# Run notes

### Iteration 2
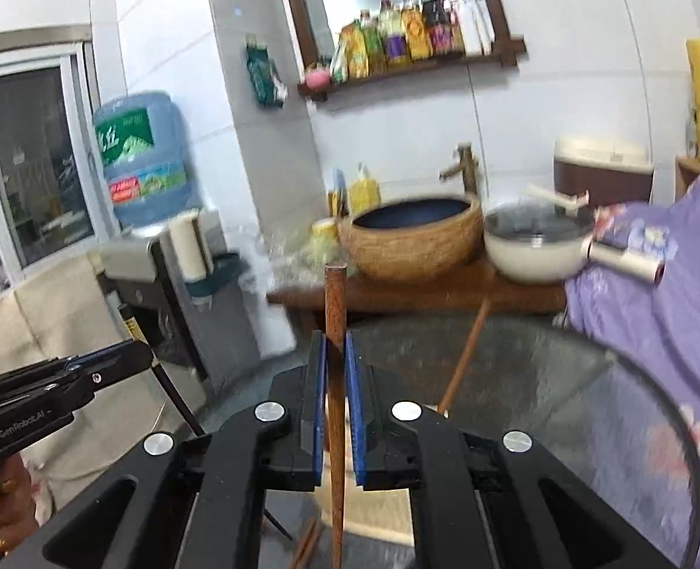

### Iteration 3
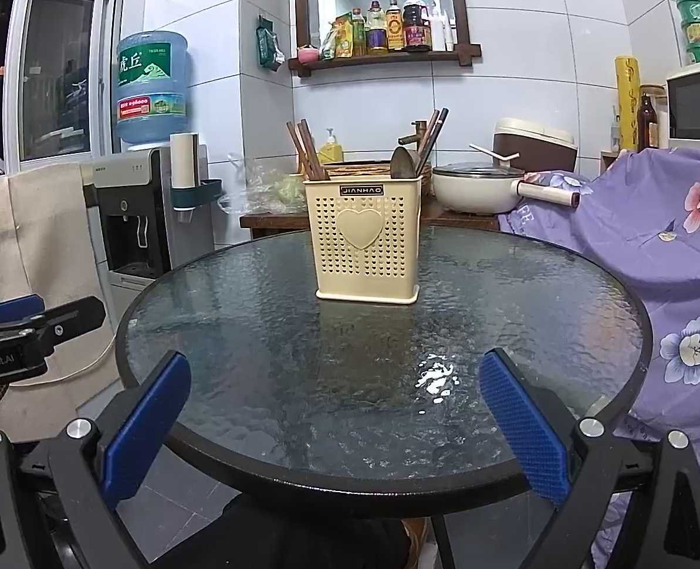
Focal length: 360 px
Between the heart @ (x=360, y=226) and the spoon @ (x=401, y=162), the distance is 95mm.
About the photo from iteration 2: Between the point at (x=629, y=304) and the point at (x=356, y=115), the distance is 1009mm.
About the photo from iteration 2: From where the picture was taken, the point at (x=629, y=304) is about 574mm away.
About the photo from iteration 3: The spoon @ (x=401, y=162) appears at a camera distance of 426mm.
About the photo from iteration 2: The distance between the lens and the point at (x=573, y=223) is 685mm.
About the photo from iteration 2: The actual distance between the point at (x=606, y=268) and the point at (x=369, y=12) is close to 991mm.
